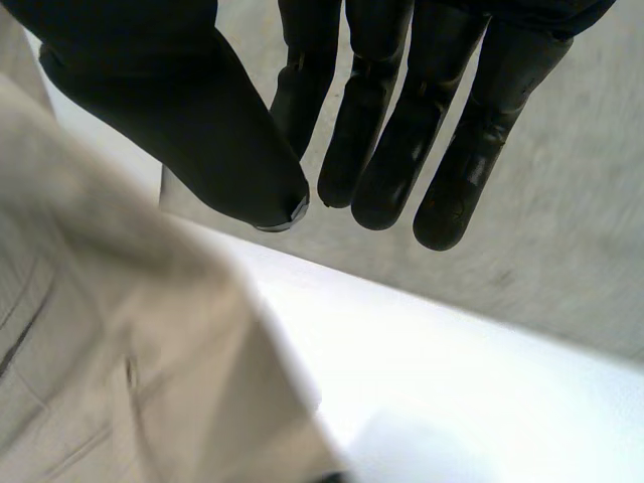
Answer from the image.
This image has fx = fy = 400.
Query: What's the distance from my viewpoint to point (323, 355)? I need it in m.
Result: Roughly 0.431 metres
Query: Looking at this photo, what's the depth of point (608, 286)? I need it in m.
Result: Roughly 0.556 metres
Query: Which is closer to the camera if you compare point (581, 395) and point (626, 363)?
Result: Point (581, 395)
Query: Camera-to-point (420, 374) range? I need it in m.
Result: Roughly 0.421 metres
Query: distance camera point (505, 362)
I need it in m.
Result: Roughly 0.479 metres
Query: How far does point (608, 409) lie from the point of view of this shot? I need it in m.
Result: Roughly 0.407 metres
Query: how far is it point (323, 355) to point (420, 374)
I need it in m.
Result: Roughly 0.105 metres
